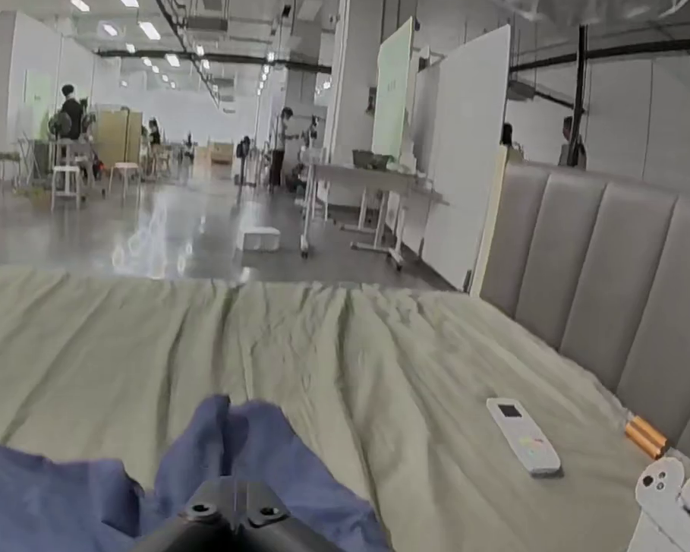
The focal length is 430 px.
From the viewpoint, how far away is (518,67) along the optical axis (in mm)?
8415

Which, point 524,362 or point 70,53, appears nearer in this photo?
point 524,362

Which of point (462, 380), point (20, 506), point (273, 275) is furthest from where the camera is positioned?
point (273, 275)

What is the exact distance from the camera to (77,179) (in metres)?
4.022

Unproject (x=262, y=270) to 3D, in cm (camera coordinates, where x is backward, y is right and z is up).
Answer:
(-277.1, -53.5, 3.6)

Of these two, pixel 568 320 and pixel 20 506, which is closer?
pixel 20 506

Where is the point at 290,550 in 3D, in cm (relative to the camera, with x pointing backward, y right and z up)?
(-7.4, -0.8, -5.4)

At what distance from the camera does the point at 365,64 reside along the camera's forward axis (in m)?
5.527

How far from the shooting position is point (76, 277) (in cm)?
75.2

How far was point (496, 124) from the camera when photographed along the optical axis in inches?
97.84

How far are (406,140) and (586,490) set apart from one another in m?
3.608

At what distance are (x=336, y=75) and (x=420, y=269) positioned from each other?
3.505 m

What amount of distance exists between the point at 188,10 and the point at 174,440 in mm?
8332

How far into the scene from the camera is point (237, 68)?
6.702m

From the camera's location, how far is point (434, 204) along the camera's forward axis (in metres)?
3.408

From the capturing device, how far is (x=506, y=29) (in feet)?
7.556

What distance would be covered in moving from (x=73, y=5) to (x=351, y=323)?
8304mm

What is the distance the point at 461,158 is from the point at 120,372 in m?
2.899

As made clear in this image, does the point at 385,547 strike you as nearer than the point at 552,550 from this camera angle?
Yes

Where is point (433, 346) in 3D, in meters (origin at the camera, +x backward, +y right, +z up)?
(-0.731, 0.153, -0.118)

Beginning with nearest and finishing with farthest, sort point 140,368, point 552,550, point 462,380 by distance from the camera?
point 552,550 < point 140,368 < point 462,380

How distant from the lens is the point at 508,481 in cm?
41.5

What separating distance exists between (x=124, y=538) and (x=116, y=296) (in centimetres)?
54.3
